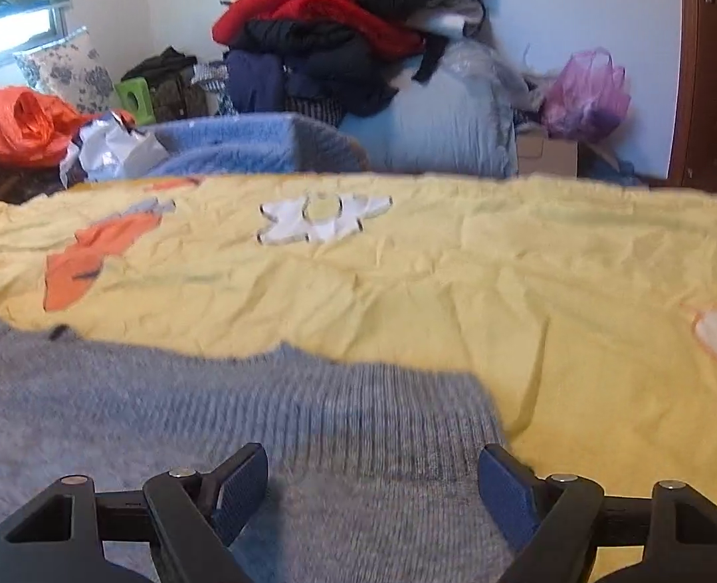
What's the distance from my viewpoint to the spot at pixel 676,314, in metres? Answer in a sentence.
From the lens, the spot at pixel 676,314 is about 0.221 metres away.
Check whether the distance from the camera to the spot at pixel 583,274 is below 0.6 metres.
yep
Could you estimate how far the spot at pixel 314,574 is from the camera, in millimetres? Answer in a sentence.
The spot at pixel 314,574 appears at a camera distance of 120 millimetres.
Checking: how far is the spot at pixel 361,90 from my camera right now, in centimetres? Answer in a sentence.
The z-distance from the camera to the spot at pixel 361,90 is 141.3 centimetres.
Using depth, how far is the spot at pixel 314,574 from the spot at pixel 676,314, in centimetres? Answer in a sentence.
The spot at pixel 314,574 and the spot at pixel 676,314 are 21.7 centimetres apart.
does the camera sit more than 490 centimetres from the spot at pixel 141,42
nope
